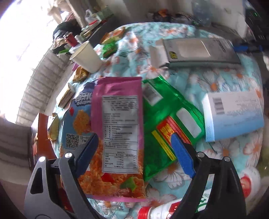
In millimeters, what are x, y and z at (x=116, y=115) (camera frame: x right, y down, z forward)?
(-30, 12, 162)

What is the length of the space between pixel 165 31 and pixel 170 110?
0.251m

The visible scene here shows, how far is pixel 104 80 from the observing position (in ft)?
0.608

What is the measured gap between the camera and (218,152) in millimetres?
118

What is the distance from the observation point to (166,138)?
148 mm

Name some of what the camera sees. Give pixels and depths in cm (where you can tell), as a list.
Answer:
- paper cup (87, 57): 23.1 cm
- red-capped bottle (161, 210)
- green wrapper (165, 121): 15.6 cm
- pink snack wrapper (117, 128): 15.8 cm
- light-blue box (233, 114)
- orange-red box (40, 133)

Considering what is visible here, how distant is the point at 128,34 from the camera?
0.293 meters

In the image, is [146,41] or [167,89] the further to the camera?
[146,41]

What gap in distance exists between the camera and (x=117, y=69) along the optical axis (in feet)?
0.799

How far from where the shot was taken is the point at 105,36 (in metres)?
0.342

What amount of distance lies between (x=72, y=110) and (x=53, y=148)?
0.237 m

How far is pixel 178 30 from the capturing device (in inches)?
8.92

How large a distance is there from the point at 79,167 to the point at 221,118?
17.6 cm

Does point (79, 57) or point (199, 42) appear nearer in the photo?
point (199, 42)

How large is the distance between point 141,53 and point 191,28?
19.2cm

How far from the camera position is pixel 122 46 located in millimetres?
270

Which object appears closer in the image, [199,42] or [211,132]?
[211,132]

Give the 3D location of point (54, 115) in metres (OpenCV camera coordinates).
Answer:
(-0.271, 0.026, 0.268)
